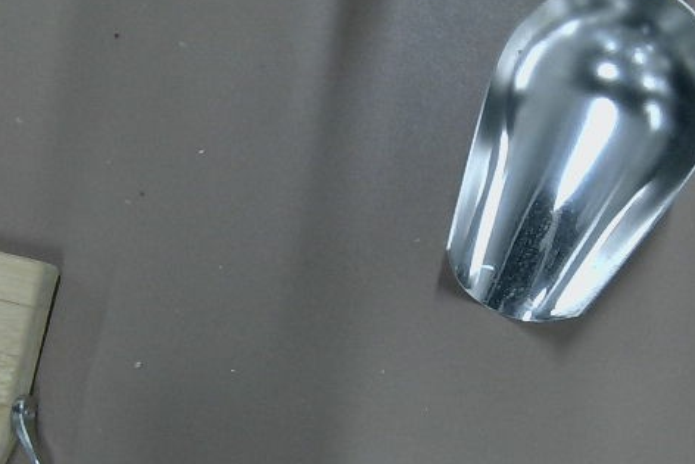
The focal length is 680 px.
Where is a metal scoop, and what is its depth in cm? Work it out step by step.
Position in the image: (582, 158)
Endpoints: (481, 114), (687, 178)
Size in the image = √((687 - 481)² + (178 - 114)²) = 216 px
Real size ≈ 9.3 cm
Depth = focal length × real size / size in the image = 680 × 9.3 / 216 = 29.3 cm
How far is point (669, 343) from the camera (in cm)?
32.4
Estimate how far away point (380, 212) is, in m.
0.322
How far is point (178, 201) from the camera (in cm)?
31.9
